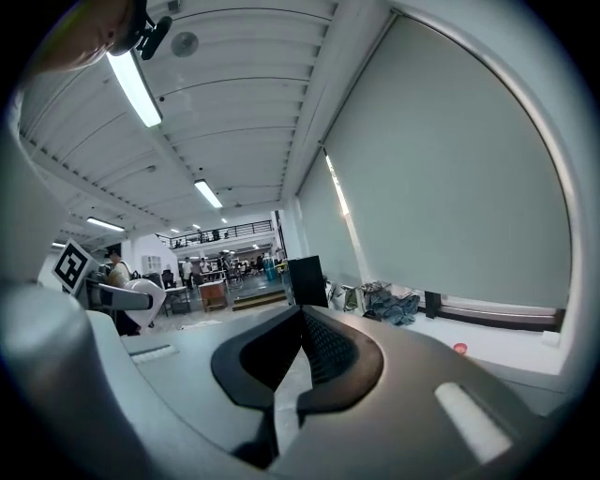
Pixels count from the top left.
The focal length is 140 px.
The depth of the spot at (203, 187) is 2.2 m.
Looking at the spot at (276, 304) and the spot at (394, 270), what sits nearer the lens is the spot at (394, 270).
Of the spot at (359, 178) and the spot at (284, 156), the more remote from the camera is the spot at (284, 156).
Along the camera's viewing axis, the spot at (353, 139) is 1.2 m out.
